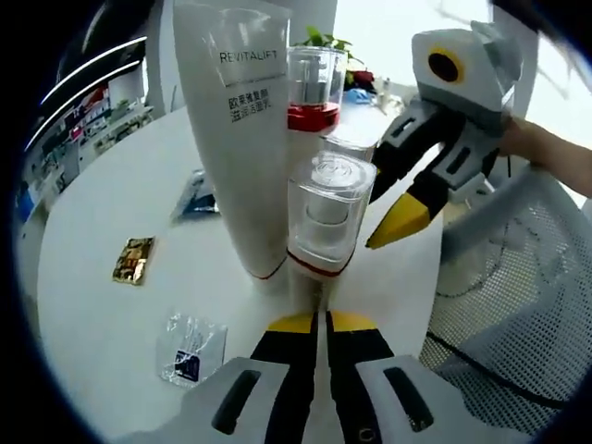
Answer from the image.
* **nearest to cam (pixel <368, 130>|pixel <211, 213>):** pixel <211, 213>
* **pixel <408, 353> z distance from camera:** 121 millimeters
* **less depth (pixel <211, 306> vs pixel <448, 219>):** pixel <211, 306>
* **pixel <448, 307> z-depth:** 155 millimeters
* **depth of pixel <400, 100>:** 773 millimeters
